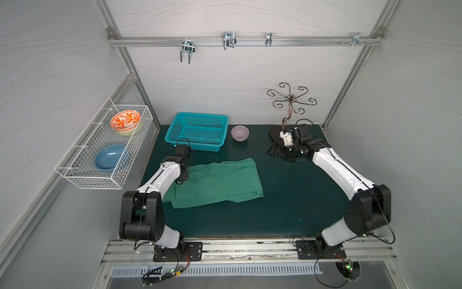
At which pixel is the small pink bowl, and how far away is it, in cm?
(240, 133), 114.5 cm
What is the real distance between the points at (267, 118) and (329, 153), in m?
0.692
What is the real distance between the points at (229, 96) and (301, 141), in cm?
60.1
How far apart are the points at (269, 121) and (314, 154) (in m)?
0.672
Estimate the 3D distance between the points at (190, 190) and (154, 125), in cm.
60.9
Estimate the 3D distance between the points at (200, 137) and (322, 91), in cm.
81.6
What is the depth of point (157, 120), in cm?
120.6
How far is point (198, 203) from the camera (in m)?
0.861
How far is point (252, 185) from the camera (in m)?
0.917
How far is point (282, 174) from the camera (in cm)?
98.8
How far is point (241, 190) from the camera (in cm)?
89.6
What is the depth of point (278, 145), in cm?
76.9
